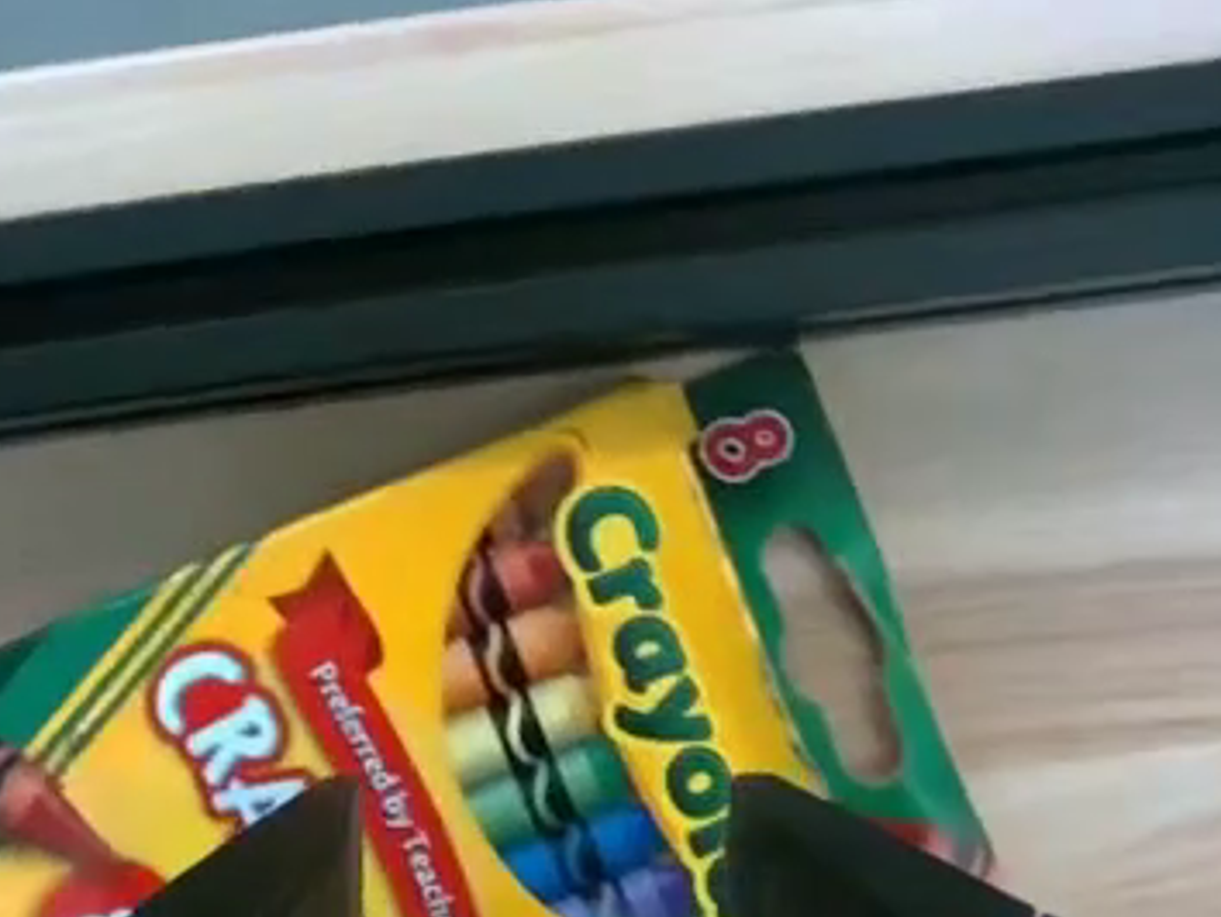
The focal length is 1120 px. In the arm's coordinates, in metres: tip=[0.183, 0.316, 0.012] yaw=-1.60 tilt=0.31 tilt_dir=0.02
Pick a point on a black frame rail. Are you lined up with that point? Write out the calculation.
Black frame rail: pixel (370, 284)
Spot straight below the gripper: (547, 794)
Error right in the picture ≈ -0.019 m
Error up in the picture ≈ 0.054 m
Picture right, in the arm's axes = (cos(yaw), sin(yaw)) = (cos(-1.60), sin(-1.60)) = (-0.029, -1.000)
Picture up, in the arm's axes = (-sin(yaw), cos(yaw)) = (1.000, -0.029)
Move = error right × picture right + error up × picture up = -0.019 × (-0.029, -1.000) + 0.054 × (1.000, -0.029) = (0.055, 0.017) m
Goal = tip + move = (0.183, 0.316) + (0.055, 0.017) = (0.238, 0.333) m
Length of the move = √(0.055² + 0.017²) = 0.058 m
Lined up (within 0.02 m)? 0.058 ≥ 0.02, so no
